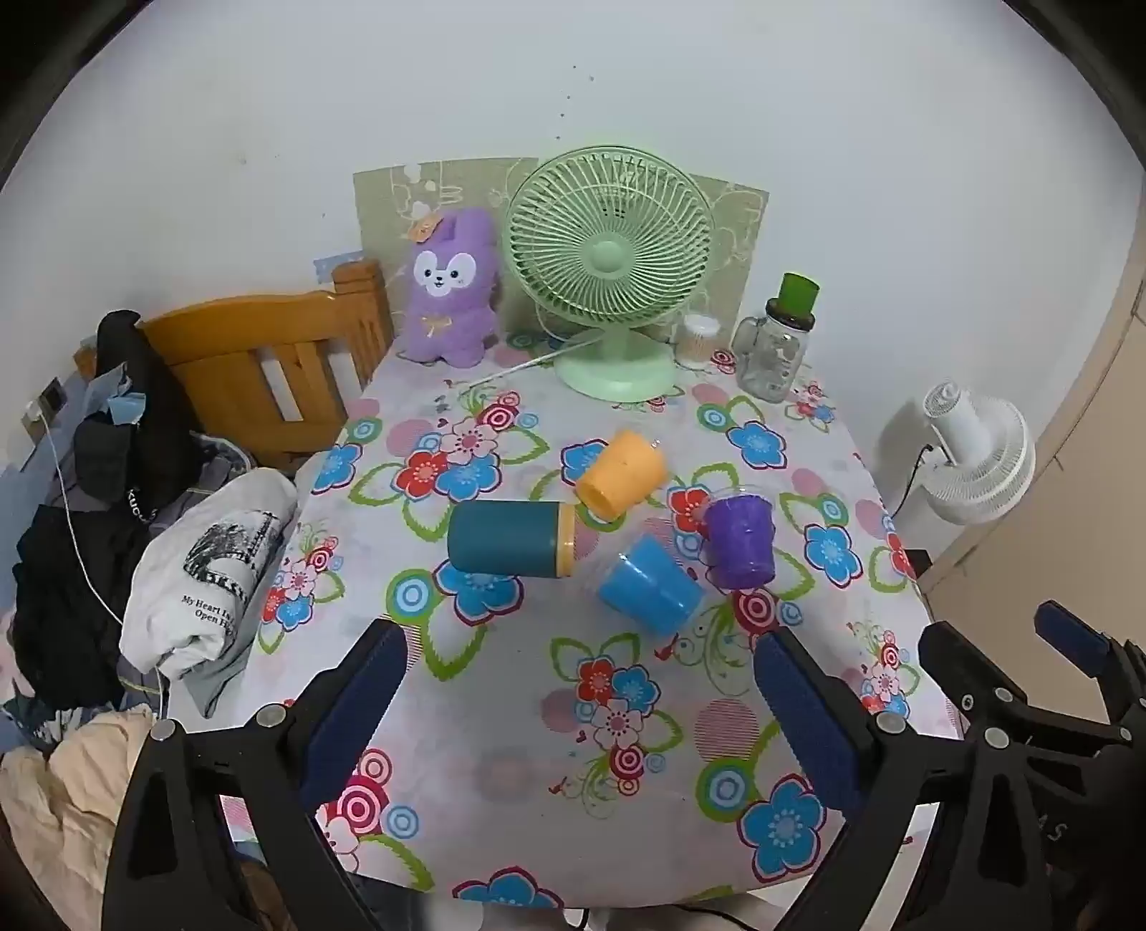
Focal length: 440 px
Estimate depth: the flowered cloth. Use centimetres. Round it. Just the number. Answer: 30
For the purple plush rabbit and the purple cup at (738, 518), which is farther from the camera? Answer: purple plush rabbit
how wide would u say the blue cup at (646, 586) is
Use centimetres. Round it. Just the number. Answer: 7
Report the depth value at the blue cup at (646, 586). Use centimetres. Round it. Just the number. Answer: 34
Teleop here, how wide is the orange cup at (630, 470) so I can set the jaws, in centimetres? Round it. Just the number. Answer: 6
